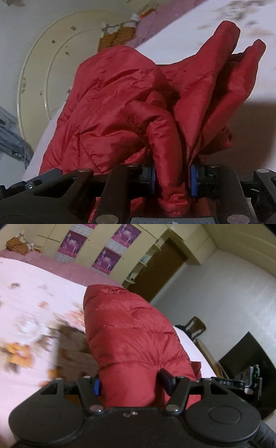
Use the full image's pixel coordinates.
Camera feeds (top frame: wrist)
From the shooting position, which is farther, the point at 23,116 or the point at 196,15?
the point at 23,116

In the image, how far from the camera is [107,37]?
2.116 m

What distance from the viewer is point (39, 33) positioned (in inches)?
68.31

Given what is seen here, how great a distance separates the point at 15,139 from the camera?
129.9 centimetres

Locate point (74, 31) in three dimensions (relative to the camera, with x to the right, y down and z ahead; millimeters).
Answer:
(-609, -727, 1938)

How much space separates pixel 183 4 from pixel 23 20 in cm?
135.4

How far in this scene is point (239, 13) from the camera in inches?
14.62

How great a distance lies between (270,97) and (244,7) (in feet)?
0.813

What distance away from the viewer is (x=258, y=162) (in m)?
0.188

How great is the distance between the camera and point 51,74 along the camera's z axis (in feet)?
5.447

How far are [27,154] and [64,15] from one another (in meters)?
1.344

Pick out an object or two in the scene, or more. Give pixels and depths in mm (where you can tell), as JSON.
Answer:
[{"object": "round cream headboard", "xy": [53, 62], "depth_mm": 1704}, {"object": "jacket", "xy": [112, 104]}]

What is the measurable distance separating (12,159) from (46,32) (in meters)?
1.062

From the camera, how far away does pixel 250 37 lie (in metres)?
0.304

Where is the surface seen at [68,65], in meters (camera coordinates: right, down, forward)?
(-0.588, -0.383, 1.797)

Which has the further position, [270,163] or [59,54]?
[59,54]

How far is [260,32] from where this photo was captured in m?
0.291

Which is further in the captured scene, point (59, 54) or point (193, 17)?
point (59, 54)
